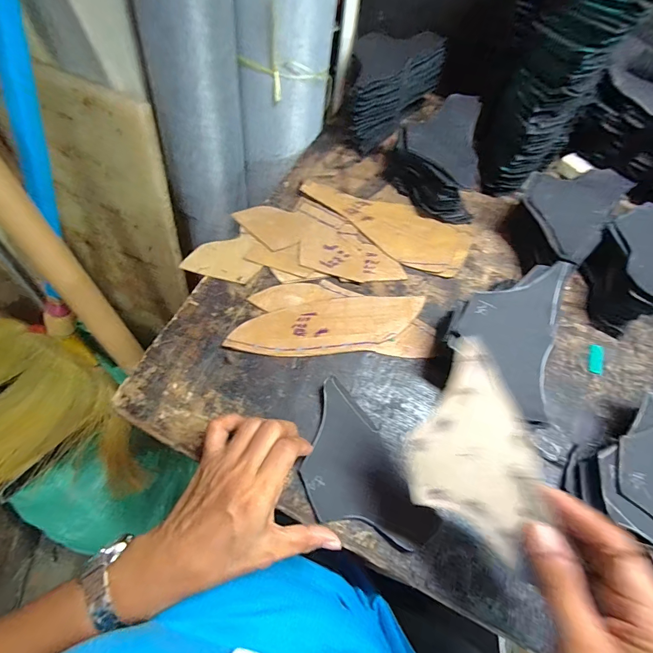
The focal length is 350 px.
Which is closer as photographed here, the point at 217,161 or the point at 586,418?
the point at 586,418

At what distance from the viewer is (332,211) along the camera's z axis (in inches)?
17.29

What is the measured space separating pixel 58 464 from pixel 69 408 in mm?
121

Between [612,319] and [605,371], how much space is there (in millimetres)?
59

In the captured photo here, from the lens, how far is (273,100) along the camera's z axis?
438mm

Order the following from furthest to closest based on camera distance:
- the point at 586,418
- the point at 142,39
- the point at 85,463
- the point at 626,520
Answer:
the point at 85,463 > the point at 142,39 > the point at 586,418 > the point at 626,520

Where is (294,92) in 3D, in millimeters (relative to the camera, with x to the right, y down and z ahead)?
(-41, -295, 436)

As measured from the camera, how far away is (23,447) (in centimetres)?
68.4

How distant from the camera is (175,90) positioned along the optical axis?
16.08 inches

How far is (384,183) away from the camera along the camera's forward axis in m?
0.469

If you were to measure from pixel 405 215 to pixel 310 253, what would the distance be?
0.135m

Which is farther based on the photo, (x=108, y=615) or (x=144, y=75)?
(x=144, y=75)

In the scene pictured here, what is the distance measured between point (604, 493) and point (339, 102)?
1.916 feet

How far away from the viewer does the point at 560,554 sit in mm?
196

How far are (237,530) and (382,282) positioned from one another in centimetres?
27.9

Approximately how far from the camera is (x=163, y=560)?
0.762 ft

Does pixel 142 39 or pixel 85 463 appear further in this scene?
pixel 85 463

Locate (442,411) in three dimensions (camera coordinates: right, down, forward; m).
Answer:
(0.079, 0.058, 0.235)

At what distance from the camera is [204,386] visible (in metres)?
0.338

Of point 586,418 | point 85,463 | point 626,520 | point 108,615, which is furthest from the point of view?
point 85,463

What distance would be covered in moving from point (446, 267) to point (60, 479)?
76.4 cm

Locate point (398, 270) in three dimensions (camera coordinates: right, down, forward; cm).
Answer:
(8.4, -6.5, 40.3)

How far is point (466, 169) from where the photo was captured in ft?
1.300
